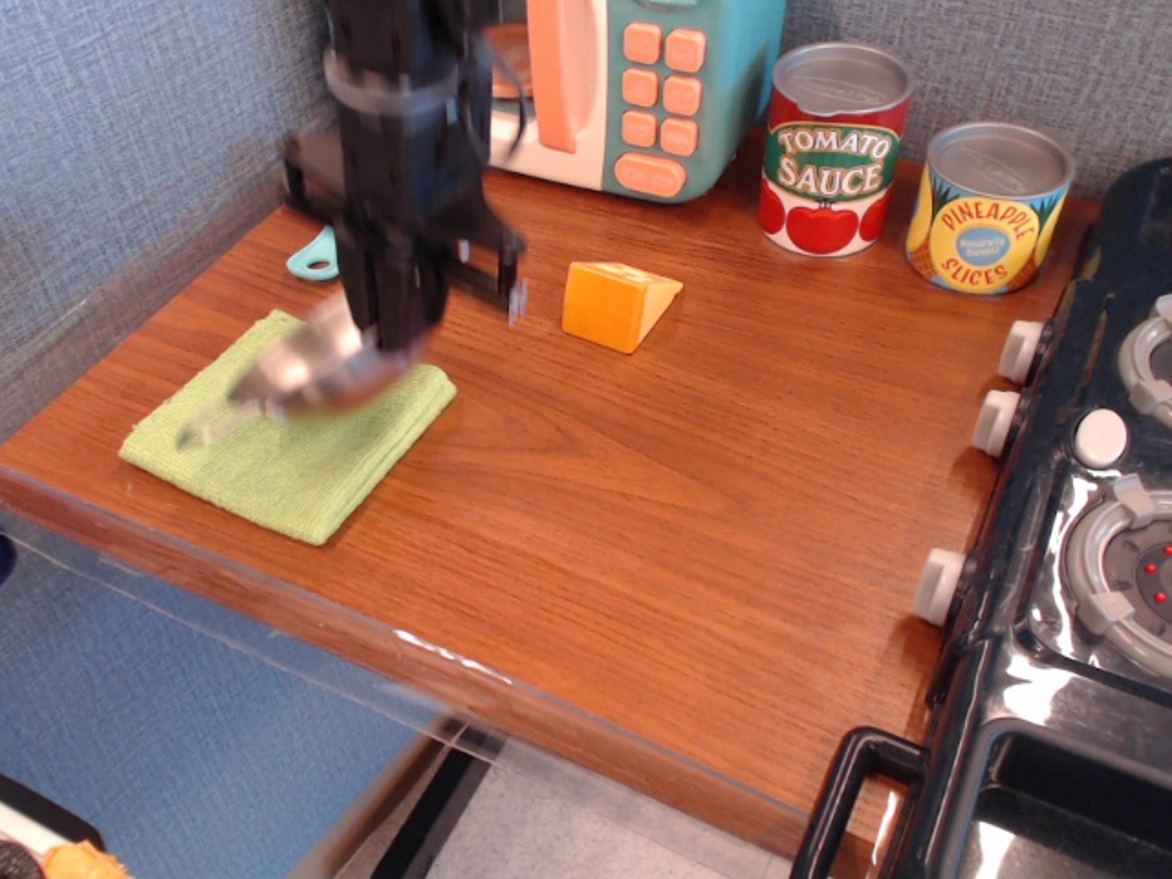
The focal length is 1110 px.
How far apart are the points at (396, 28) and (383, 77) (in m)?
0.018
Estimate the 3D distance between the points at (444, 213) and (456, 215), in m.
0.004
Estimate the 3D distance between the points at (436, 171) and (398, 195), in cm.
1.5
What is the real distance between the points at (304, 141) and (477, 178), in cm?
6.1
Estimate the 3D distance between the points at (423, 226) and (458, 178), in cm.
2.6
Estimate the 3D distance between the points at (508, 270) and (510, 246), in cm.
1.0
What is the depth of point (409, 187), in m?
0.353
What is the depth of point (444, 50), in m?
0.335
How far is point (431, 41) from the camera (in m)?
0.325
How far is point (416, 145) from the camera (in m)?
0.344
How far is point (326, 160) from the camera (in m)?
0.377
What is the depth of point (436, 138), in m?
0.352
